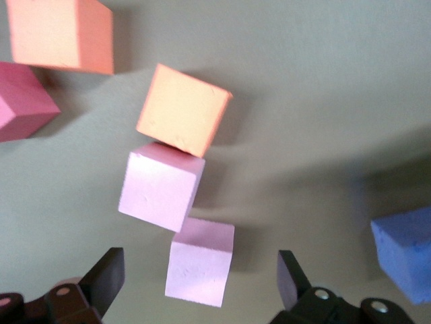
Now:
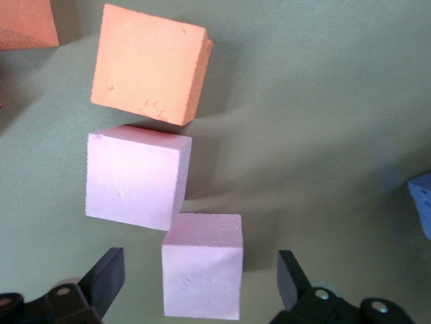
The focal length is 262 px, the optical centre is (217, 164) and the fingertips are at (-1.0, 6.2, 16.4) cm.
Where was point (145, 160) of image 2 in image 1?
[169, 178]
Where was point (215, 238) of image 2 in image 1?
[212, 242]
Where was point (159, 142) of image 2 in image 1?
[181, 164]
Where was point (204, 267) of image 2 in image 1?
[201, 263]
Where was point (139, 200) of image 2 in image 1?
[160, 206]
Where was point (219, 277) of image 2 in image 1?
[211, 272]
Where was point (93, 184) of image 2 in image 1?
[127, 189]
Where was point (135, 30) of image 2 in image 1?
[177, 85]
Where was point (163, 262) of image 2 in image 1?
[170, 254]
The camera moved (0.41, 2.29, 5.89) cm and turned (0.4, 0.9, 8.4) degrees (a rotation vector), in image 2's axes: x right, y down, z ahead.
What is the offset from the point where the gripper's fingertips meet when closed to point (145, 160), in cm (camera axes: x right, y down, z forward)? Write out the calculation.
Same point in image 1: (169, 178)
Lens distortion: small
Without the rotation = (169, 178) rotated by (-0.4, -0.9, -8.4) degrees = (167, 187)
Shift in y = 187 - 160 = 27 px
Pixels from centre = 187 - 164 = 23 px
Depth = (focal length * move down - pixels from centre * move ahead) / shift = (262 * 2.29 - 23 * 5.89) / 27 = (599.98 - 135.47) / 27 = 464.51 / 27 = 17.2 cm
Right of the camera = (x - centre x) * depth / focal length = (145 - 217) * 17.2 / 262 = -4.7 cm
Down from the camera = (y - centre y) * depth / focal length = (160 - 164) * 17.2 / 262 = -0.3 cm
From the fingertips = (right, down, depth) - fingertips = (-4.7, -0.3, 17.2) - (-1.0, 6.2, 16.4) = (-3.7, -6.5, 0.8) cm
Between the fingers? no
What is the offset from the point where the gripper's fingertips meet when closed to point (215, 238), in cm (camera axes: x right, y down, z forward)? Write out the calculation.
Same point in image 1: (212, 242)
Lens distortion: small
Without the rotation = (212, 242) rotated by (-0.4, -0.9, -8.4) degrees = (219, 244)
Shift in y = 244 - 238 = 6 px, too small to triangulate
Depth by eye ~ 19.9 cm
Right of the camera = (x - centre x) * depth / focal length = (215 - 217) * 19.9 / 262 = -0.2 cm
Down from the camera = (y - centre y) * depth / focal length = (238 - 164) * 19.9 / 262 = 5.6 cm
From the fingertips = (right, down, depth) - fingertips = (-0.2, 5.6, 19.9) - (-1.0, 6.2, 16.4) = (0.8, -0.6, 3.5) cm
Between the fingers? no
